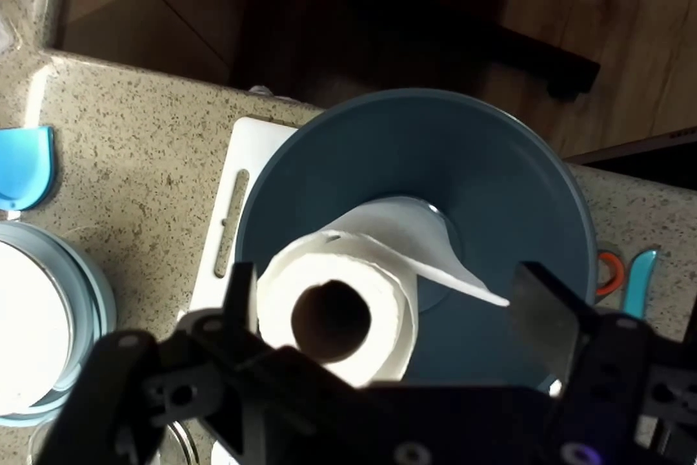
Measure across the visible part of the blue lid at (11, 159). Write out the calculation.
True span: about 10.1 cm
Edge pixels: (10, 129), (15, 210)
Apparent span = sqrt((15 - 10)^2 + (210 - 129)^2) = 81 px
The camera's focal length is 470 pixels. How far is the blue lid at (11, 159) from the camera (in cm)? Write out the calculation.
Distance from the camera = focal length * true span / apparent span = 470 * 10.1 / 81 = 58.6 cm
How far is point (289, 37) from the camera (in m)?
1.372
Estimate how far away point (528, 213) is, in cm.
41.8
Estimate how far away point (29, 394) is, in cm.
45.8
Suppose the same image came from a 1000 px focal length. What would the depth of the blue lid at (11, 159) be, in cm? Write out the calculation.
Distance from the camera = focal length * true span / apparent span = 1000 * 10.1 / 81 = 124.7 cm
